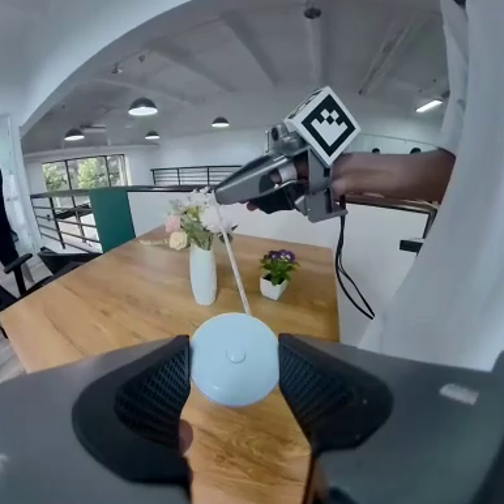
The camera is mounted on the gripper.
<question>Depth comparison between the dark railing located at column 209, row 175 and the small potted plant located at column 278, row 263: which is farther? Return JSON.</question>
<answer>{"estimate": "dark railing"}</answer>
<question>What is the longest measurement of the small potted plant located at column 278, row 263? Measure in feet. Return JSON.</question>
<answer>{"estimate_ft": 0.5}</answer>
<question>How much is the width of the small potted plant located at column 278, row 263? Measure in feet. Return JSON.</question>
<answer>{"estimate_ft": 0.3}</answer>
<question>How far are the small potted plant located at column 278, row 263 and the dark railing located at column 209, row 175 from each other? Measure in feet. Return JSON.</question>
<answer>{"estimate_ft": 22.8}</answer>
